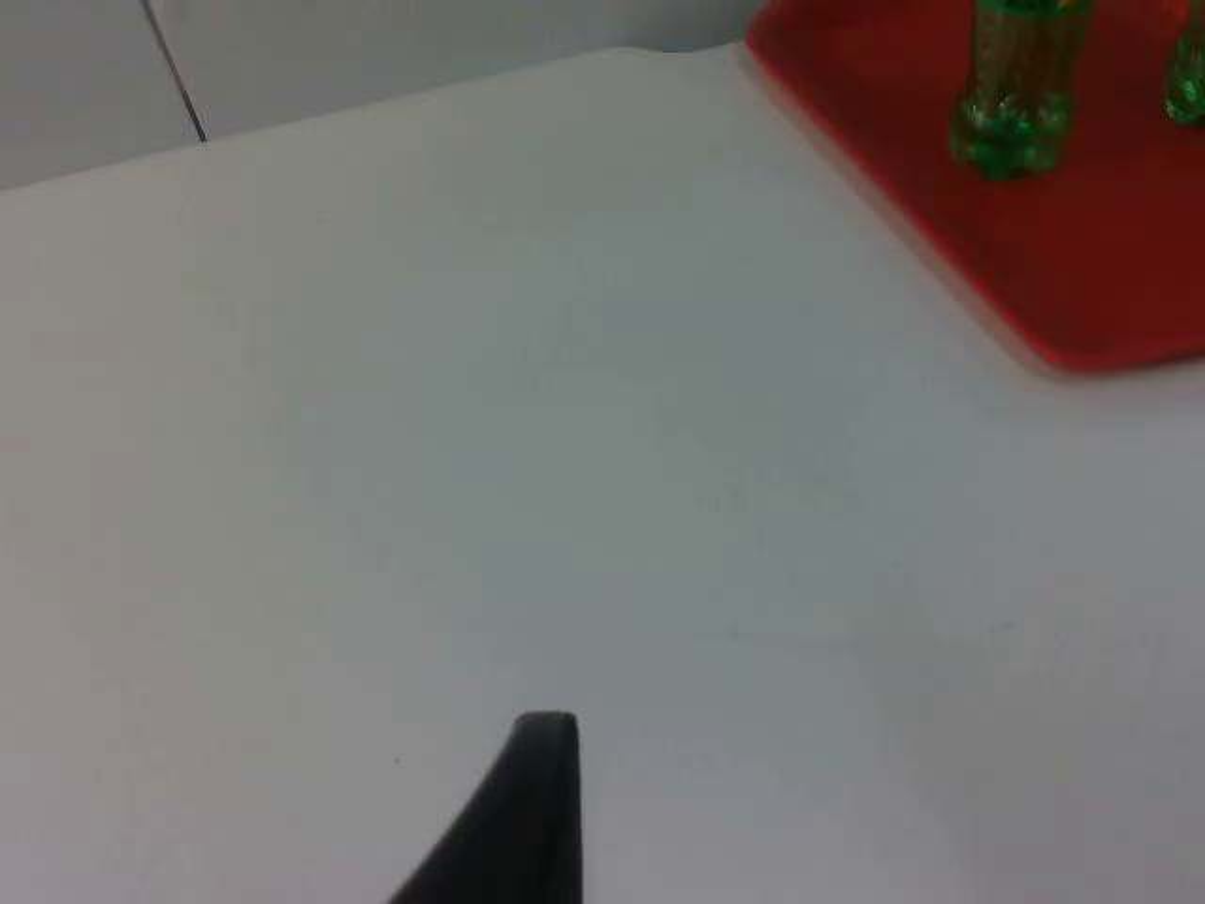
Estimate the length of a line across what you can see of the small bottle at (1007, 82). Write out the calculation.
Actual size ≈ 5.3 cm
Endpoints: (970, 76), (1072, 94)
Size in the image = √((1072 - 970)² + (94 - 76)²) = 104 px
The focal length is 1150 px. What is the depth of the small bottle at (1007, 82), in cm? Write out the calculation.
Distance from the camera = focal length × actual size / size in the image = 1150 × 5.3 / 104 = 58.6 cm
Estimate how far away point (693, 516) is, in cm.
50.0
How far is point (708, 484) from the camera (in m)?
0.511
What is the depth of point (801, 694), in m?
0.440
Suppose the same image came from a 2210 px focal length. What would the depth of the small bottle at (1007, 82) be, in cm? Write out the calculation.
Distance from the camera = focal length × actual size / size in the image = 2210 × 5.3 / 104 = 112.6 cm
